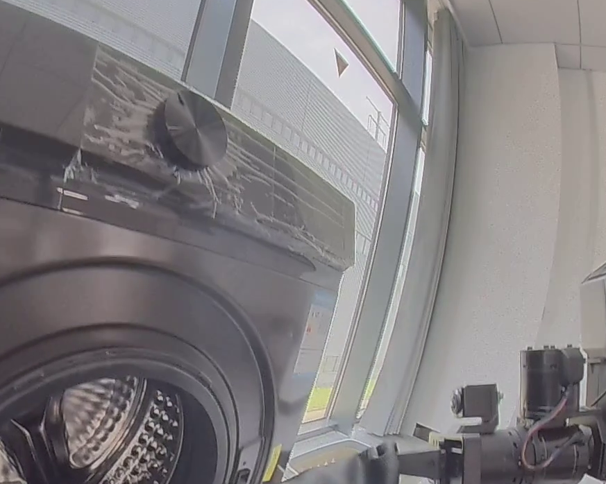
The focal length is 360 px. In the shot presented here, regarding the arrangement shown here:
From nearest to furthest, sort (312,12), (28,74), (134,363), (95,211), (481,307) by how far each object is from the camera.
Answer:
(28,74) → (95,211) → (134,363) → (312,12) → (481,307)

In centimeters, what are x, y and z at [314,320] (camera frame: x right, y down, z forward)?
(1.5, 9.4, 44.1)

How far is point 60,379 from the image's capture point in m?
0.19

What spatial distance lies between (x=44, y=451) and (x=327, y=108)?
5.623ft

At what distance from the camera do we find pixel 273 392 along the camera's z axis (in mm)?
387

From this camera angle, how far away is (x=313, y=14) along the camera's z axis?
1.61 meters

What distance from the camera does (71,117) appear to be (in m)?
0.18

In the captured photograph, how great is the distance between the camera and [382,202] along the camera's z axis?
227.2 cm

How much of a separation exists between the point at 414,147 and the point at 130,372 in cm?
249.3

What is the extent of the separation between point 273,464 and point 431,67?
2843 mm

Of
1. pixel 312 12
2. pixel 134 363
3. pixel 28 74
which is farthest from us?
pixel 312 12

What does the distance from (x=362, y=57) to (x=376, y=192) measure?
0.74 meters

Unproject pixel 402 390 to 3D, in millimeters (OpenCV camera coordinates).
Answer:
(671, 891, 2218)

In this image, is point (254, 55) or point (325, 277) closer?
point (325, 277)

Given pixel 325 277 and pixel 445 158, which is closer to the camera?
pixel 325 277

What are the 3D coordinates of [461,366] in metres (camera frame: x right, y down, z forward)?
(1.073, 0.748, 2.319)

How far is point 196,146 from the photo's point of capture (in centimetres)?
24.9

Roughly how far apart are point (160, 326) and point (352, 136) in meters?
1.82

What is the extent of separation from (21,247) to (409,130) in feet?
8.26

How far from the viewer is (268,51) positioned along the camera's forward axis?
1381 mm

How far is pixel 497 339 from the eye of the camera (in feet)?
7.44

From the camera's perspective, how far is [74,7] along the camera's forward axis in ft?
2.60

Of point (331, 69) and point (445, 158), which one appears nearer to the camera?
point (331, 69)
